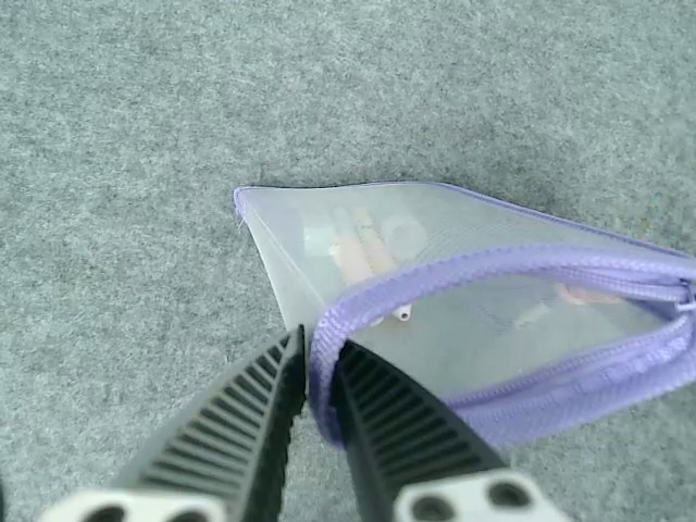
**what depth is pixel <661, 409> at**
The range from the camera to pixel <661, 409> is 31.7 cm.

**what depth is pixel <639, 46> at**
The range from the camera to pixel <639, 46> is 30.0 cm.

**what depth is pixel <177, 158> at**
The range from the camera to pixel <177, 158> is 27.5 cm.

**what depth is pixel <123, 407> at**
The range from the camera to pixel <123, 407> is 27.1 cm.

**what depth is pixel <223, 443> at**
The range from the camera to pixel <223, 443> is 8.9 cm.

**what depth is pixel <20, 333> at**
The range from the camera to pixel <20, 333> is 26.5 cm.

